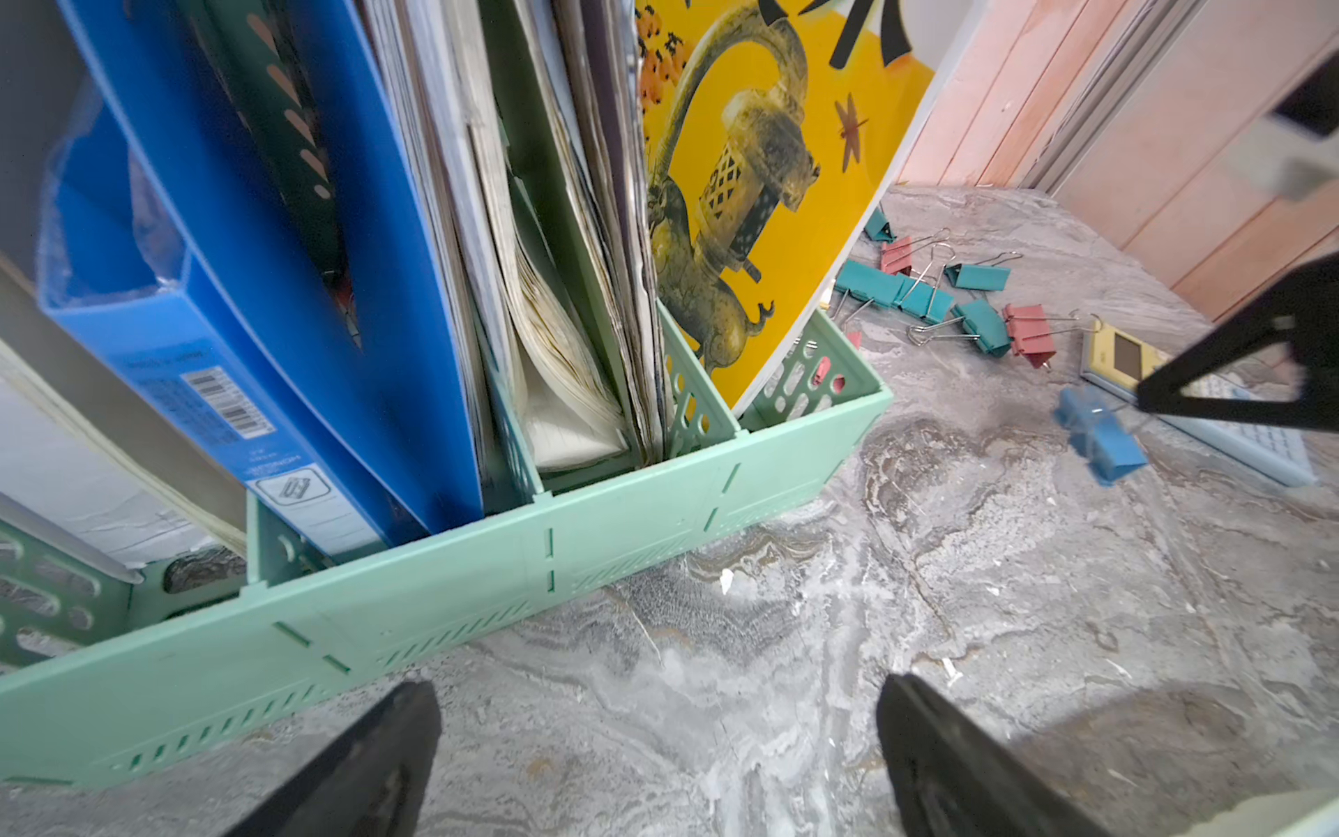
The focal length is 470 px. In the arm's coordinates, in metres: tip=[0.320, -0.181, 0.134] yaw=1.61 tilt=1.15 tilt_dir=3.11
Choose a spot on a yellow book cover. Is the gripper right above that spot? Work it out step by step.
Yellow book cover: pixel (783, 91)
Spot straight below the gripper: (612, 763)
Gap right in the image ≈ 0.048 m
Gap up in the image ≈ 0.207 m
Image right, in the arm's axes = (cos(yaw), sin(yaw)) = (cos(1.61), sin(1.61)) = (-0.039, 0.999)
Image up, in the arm's axes = (-sin(yaw), cos(yaw)) = (-0.999, -0.039)
Move = gap right × image right + gap up × image up = 0.048 × (-0.039, 0.999) + 0.207 × (-0.999, -0.039) = (-0.209, 0.040) m
New position = tip + move = (0.320, -0.181) + (-0.209, 0.040) = (0.111, -0.141) m
Distance to move = √((-0.209)² + 0.040²) = 0.213 m
Lined up (within 0.02 m)? 0.213 ≥ 0.02, so no
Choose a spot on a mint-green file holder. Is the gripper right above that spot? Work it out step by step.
Mint-green file holder: pixel (192, 667)
Spot straight below the gripper: (612, 763)
Gap right in the image ≈ -0.123 m
Gap up in the image ≈ 0.014 m
Image right, in the arm's axes = (cos(yaw), sin(yaw)) = (cos(1.61), sin(1.61)) = (-0.039, 0.999)
Image up, in the arm's axes = (-sin(yaw), cos(yaw)) = (-0.999, -0.039)
Move = gap right × image right + gap up × image up = -0.123 × (-0.039, 0.999) + 0.014 × (-0.999, -0.039) = (-0.009, -0.123) m
New position = tip + move = (0.320, -0.181) + (-0.009, -0.123) = (0.311, -0.304) m
Distance to move = √((-0.009)² + (-0.123)²) = 0.123 m
Lined up (within 0.02 m)? 0.123 ≥ 0.02, so no
